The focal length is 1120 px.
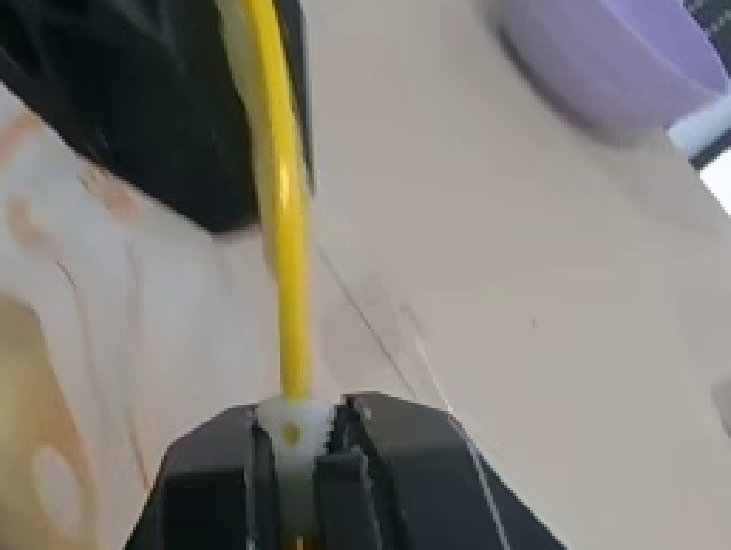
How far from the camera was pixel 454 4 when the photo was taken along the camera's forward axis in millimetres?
519

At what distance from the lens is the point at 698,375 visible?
454mm

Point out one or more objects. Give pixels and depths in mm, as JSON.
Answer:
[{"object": "yellow strip", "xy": [262, 154], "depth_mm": 107}]

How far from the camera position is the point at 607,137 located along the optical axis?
560 millimetres

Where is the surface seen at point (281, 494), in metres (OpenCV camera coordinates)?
(-0.007, 0.017, 0.088)

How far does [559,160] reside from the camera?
0.490m

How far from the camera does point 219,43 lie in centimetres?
10.8

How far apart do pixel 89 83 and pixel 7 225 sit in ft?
0.291

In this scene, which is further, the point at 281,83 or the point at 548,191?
the point at 548,191

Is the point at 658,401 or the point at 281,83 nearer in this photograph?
the point at 281,83

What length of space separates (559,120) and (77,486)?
1.269 feet

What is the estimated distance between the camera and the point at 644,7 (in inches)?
23.59

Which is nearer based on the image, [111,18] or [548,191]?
[111,18]

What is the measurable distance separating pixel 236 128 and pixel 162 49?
11 mm

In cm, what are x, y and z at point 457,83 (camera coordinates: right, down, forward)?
(3.5, -7.5, 46.2)

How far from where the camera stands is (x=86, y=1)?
0.342ft

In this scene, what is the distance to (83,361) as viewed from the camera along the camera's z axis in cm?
18.5
